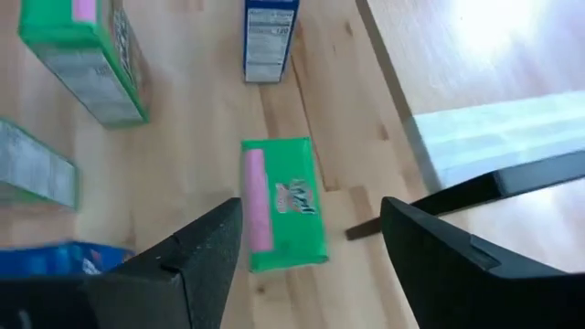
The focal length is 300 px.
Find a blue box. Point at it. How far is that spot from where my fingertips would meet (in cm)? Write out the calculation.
Where the fingertips would meet: at (318, 214), depth: about 10.9 cm
Blue box: at (271, 14), depth: about 23.5 cm
Forward = object depth - fingertip depth = 23.5 - 10.9 = 12.6 cm
Right of the fingertips: about -2.5 cm
Down from the fingertips: about -13.5 cm
Total distance = sqrt(forward^2 + right^2 + down^2) = sqrt(12.6^2 + (-2.5)^2 + (-13.5)^2) = 18.6 cm
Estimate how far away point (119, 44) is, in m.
0.223
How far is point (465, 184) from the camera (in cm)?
12.9
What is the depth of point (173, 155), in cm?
28.4
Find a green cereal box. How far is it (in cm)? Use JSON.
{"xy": [39, 181], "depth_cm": 20.8}
